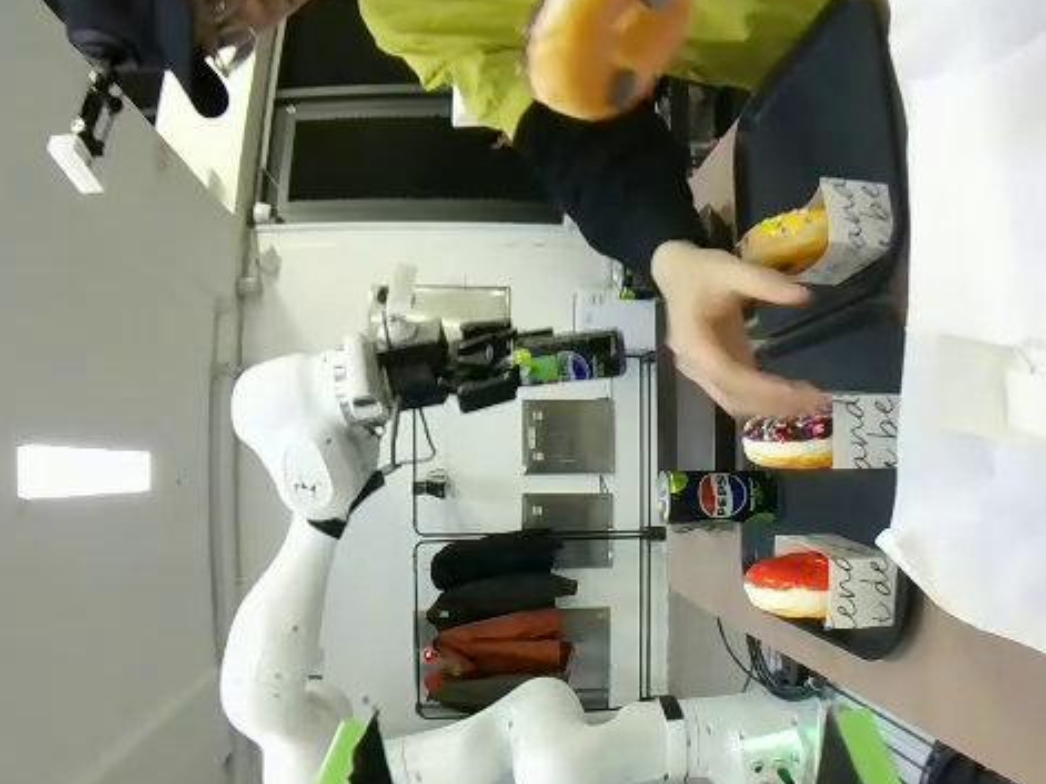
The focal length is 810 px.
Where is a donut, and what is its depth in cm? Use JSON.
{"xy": [789, 585], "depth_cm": 56.1}
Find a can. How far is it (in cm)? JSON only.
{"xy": [733, 507], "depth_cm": 74.9}
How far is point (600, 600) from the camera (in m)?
2.94
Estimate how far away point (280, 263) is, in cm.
293.2
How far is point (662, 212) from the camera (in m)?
0.60
